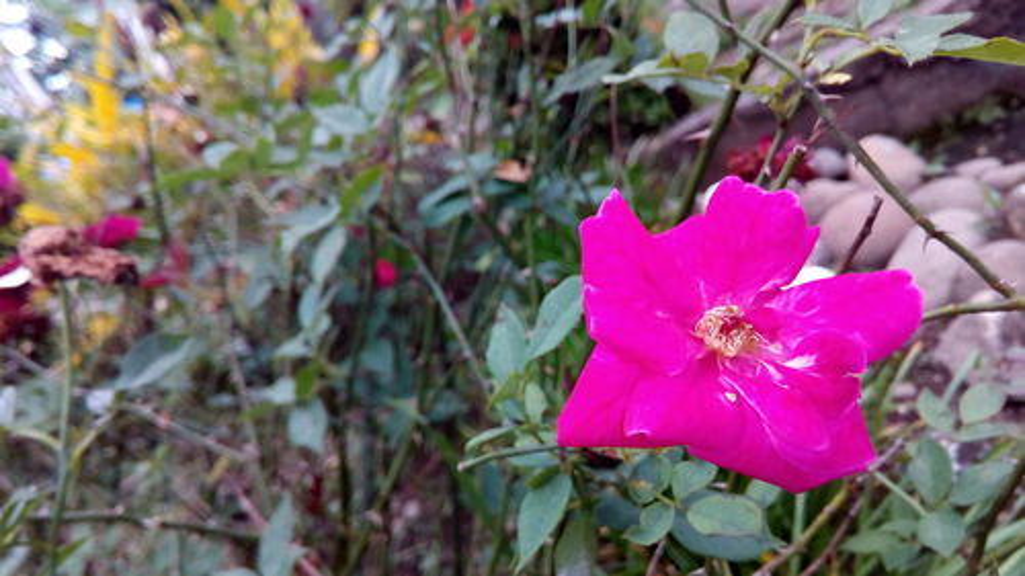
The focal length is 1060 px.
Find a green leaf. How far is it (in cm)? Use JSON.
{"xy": [540, 515], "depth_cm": 24.2}
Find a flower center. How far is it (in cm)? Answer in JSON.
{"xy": [726, 331], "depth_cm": 21.3}
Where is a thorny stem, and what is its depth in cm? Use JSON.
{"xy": [148, 523], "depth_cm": 33.9}
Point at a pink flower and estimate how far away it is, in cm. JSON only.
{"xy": [730, 341], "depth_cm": 21.3}
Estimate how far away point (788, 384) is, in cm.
21.0
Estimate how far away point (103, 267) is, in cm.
33.2
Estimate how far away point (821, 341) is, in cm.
20.3
